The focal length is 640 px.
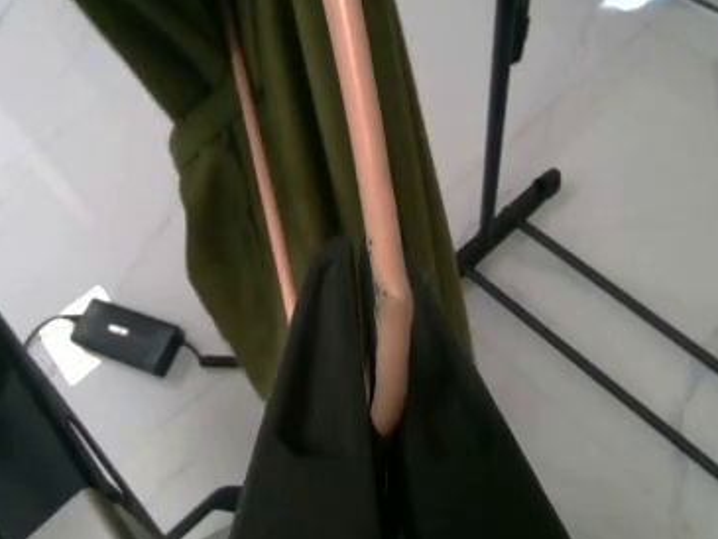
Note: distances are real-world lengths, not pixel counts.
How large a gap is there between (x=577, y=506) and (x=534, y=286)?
0.382 m

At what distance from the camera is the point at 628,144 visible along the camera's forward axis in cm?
130.9

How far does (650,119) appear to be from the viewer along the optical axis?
132.9 cm

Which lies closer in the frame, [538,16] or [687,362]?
[687,362]

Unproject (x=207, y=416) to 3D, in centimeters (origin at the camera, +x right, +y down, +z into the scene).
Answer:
(-27.3, 26.3, 111.9)

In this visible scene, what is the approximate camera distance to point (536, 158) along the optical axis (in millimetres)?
1322

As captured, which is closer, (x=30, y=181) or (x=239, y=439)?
(x=239, y=439)

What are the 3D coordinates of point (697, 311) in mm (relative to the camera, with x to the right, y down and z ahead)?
(575, 73, 1132)

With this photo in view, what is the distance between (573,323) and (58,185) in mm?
1114

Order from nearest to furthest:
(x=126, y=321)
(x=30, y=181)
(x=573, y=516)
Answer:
1. (x=573, y=516)
2. (x=126, y=321)
3. (x=30, y=181)

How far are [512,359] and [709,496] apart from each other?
34.9cm

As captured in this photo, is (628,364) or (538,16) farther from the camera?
(538,16)

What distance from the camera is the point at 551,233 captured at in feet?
4.058

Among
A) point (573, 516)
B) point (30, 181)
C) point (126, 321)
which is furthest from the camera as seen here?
point (30, 181)

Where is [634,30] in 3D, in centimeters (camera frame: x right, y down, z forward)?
(59.7, -52.2, 143.9)

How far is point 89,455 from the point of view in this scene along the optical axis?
0.389 metres

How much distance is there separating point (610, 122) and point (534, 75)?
0.198 metres

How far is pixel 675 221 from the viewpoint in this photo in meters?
1.217

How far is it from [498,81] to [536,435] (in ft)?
1.860

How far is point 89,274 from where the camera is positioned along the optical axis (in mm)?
1269

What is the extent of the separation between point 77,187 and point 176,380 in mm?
530

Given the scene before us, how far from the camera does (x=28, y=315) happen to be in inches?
48.73

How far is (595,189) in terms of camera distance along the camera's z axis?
4.167 feet
